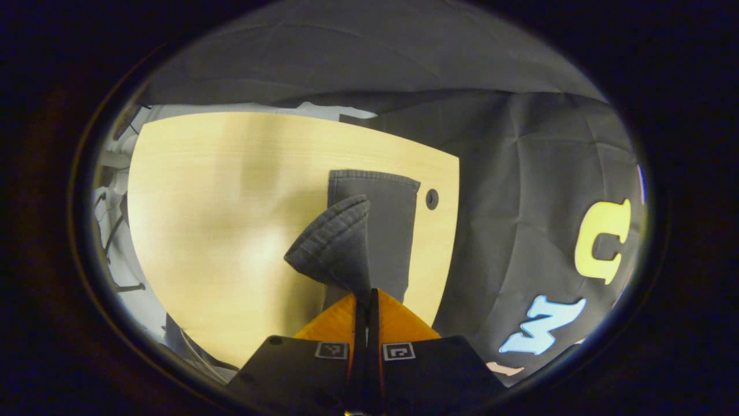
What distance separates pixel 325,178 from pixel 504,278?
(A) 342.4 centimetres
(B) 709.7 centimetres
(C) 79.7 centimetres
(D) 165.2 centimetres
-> (C)
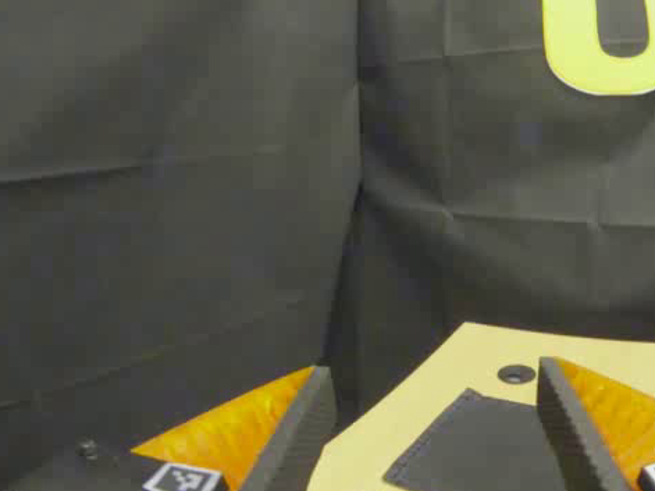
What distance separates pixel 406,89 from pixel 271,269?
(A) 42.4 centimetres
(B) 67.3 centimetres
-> (B)
